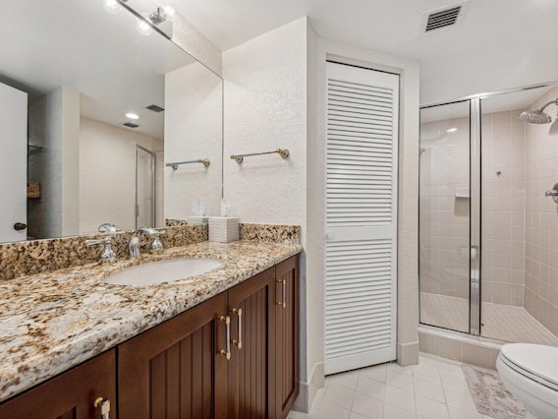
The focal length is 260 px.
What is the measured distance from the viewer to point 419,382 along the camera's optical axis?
5.44ft

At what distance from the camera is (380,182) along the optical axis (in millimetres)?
1788

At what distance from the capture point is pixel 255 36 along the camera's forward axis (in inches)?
61.3

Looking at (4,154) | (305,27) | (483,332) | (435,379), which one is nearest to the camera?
(4,154)

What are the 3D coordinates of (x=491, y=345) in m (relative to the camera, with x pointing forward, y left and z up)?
(1.84, -1.47, -0.94)

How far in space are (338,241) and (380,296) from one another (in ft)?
1.70

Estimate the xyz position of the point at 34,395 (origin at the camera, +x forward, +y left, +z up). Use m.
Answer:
(0.34, 0.34, -0.26)

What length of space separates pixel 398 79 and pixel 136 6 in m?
1.64

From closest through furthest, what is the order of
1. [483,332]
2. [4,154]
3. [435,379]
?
[4,154], [435,379], [483,332]

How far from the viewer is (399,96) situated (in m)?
1.83

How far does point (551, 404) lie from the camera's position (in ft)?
3.51

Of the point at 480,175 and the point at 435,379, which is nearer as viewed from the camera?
the point at 435,379

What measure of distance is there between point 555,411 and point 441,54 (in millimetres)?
1979

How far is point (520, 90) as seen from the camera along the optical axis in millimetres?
1978

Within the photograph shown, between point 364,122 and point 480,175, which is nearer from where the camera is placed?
point 364,122

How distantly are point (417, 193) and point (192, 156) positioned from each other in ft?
5.04

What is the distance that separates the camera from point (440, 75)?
205 cm

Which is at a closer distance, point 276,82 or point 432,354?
point 276,82

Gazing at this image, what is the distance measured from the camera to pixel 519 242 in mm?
2439

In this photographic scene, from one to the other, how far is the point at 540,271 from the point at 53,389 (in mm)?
3155

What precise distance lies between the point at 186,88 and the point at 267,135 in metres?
0.57

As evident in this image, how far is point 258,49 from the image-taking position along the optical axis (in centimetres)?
156

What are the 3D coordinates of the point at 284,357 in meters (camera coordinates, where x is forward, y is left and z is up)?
(1.22, -0.02, -0.71)
